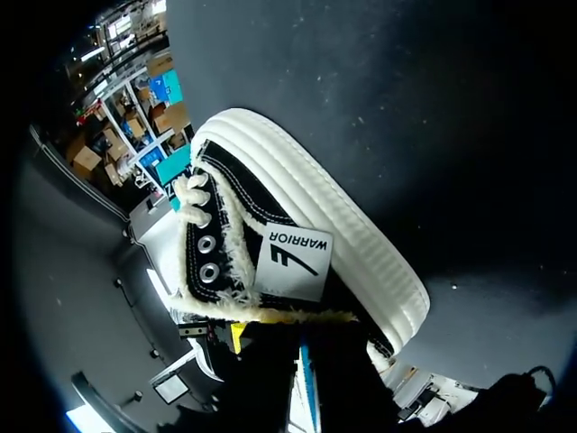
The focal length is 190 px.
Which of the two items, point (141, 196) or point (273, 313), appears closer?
point (273, 313)

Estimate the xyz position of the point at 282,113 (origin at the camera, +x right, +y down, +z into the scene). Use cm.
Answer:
(-1.1, -7.0, 9.8)

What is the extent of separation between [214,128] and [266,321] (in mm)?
137

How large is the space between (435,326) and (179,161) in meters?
0.578

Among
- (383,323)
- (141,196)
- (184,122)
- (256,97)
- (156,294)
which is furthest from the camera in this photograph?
(141,196)

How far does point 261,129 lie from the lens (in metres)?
0.111

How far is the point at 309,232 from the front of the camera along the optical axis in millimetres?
100

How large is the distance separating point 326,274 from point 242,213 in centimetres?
6.0

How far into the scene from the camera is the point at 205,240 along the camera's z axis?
105 mm

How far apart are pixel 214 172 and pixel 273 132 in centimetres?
4.9

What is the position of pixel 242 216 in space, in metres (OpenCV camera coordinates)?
(-0.034, -0.008, 0.109)

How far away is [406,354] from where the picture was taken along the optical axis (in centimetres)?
17.4

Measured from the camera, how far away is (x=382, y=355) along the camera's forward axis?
0.086 meters

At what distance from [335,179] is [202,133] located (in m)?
0.115

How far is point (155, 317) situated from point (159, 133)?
109.03 inches

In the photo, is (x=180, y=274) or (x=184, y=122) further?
(x=184, y=122)

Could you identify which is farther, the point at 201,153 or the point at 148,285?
the point at 148,285

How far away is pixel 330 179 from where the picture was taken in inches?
4.19

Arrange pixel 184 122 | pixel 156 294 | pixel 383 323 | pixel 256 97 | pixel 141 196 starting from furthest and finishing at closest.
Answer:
pixel 141 196 → pixel 156 294 → pixel 184 122 → pixel 256 97 → pixel 383 323

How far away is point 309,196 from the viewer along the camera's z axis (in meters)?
0.105

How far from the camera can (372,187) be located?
0.084m

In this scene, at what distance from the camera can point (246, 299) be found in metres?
0.091

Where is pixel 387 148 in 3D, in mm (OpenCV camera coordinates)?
(33, -31, 63)
